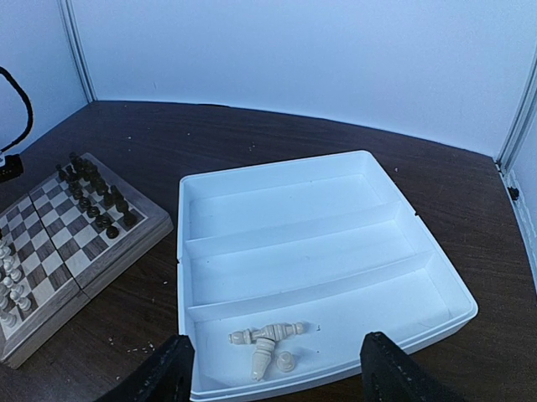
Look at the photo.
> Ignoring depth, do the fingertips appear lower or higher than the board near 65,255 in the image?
In the image, the fingertips appear lower than the board near 65,255.
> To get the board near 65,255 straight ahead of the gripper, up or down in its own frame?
The gripper should go down.
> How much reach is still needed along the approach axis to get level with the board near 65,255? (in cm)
Still 17.0cm.
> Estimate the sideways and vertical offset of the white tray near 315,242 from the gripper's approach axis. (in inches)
Go 1.9in to the right and 3.6in down.
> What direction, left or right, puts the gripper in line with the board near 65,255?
I'm going with left.
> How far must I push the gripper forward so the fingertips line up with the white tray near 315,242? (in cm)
Still 21.7cm.
